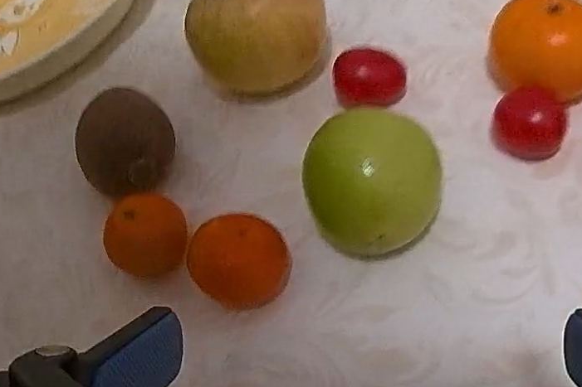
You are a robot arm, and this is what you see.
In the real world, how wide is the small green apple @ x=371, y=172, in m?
0.053 m

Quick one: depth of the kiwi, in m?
0.271 m

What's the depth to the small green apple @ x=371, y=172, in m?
0.223 m

